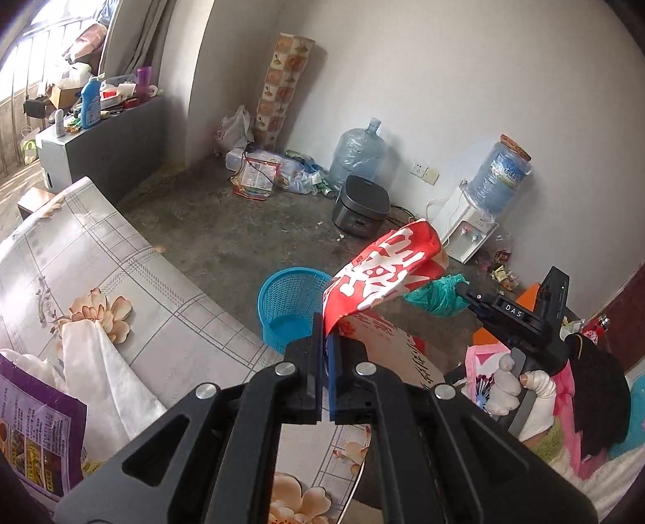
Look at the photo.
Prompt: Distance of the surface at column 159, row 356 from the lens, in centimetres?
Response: 19.2 centimetres.

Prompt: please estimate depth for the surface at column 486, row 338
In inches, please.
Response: 37.1 inches.

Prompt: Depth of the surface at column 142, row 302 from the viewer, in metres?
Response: 0.219 metres.

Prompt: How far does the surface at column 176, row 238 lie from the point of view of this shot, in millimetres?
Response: 870 millimetres.

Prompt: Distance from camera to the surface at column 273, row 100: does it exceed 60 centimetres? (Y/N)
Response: Y.

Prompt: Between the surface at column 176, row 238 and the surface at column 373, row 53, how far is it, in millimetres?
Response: 1394 millimetres.

